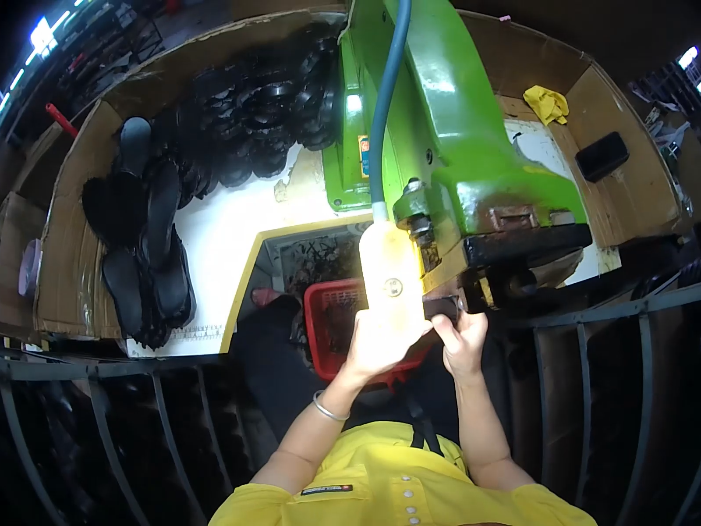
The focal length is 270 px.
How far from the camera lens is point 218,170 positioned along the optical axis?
1.503 feet

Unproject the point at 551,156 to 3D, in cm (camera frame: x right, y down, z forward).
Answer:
(52.9, -29.3, 52.8)

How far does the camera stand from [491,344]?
1161 mm

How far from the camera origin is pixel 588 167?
19.59 inches

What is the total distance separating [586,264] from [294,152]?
69.6cm

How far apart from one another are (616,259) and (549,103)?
48.7 centimetres

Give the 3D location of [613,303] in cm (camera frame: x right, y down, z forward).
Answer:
(85.2, 12.8, 55.5)

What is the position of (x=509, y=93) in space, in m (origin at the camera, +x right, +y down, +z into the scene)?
(0.447, -0.500, 0.563)

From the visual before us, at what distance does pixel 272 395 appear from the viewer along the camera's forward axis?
109.3 cm

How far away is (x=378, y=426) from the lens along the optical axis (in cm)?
41.2

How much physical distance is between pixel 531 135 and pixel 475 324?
0.588 m

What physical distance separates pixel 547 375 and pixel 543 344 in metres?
0.119

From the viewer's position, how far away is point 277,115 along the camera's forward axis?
36.1 centimetres

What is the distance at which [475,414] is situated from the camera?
0.319 m

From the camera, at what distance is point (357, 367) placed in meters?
0.306

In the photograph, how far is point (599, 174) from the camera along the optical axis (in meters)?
0.485

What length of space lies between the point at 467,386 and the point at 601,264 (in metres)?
0.496
